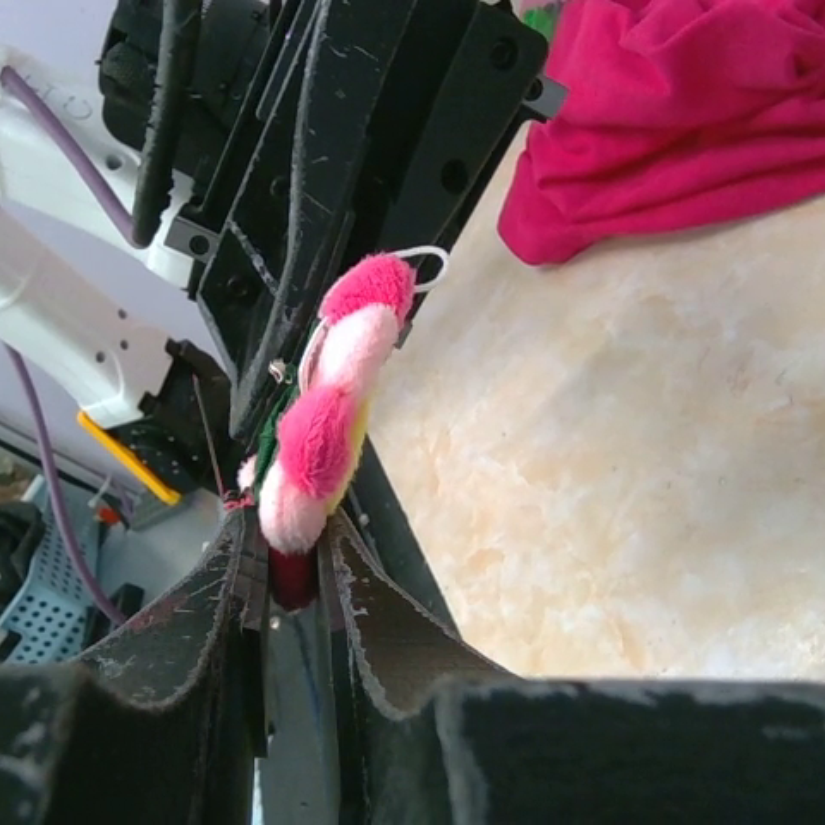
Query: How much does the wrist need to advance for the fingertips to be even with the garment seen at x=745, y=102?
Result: 9.0 inches
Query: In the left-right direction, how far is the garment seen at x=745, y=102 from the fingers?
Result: Right: 7.5 inches
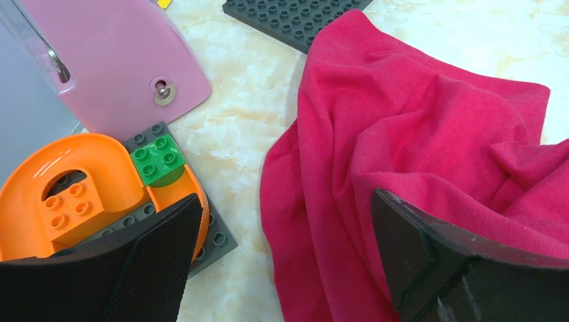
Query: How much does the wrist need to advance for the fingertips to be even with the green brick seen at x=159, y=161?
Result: 2.1 inches
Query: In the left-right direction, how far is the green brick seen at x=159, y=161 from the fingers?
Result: Left: 3.7 inches
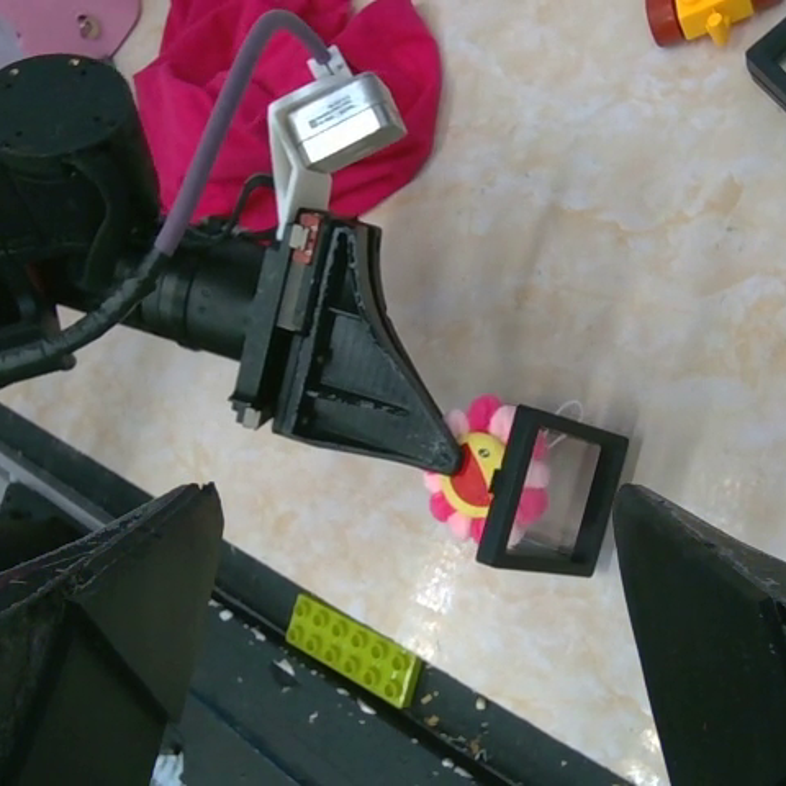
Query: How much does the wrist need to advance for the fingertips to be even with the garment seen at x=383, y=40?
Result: 15.1 inches
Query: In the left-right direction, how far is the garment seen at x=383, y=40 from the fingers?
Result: Left: 0.9 inches
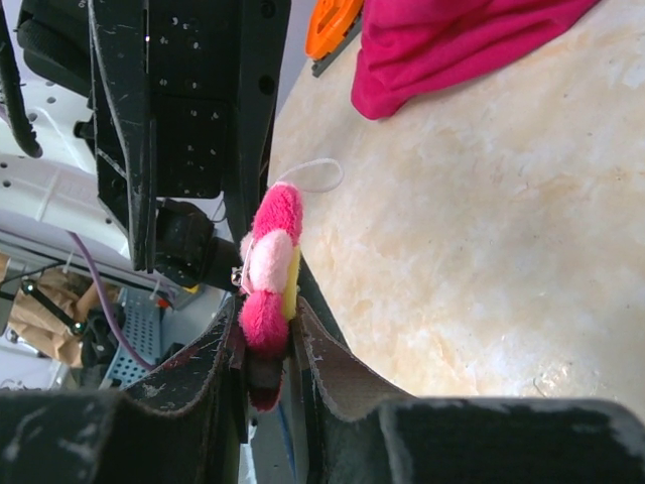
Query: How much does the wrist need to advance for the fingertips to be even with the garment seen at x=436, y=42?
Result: 10.4 inches
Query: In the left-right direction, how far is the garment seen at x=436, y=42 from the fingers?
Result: Right: 5.1 inches
